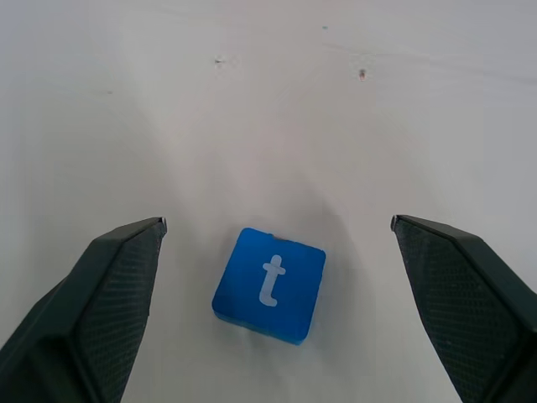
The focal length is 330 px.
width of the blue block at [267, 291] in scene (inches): 1.2
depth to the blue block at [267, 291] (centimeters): 10.2
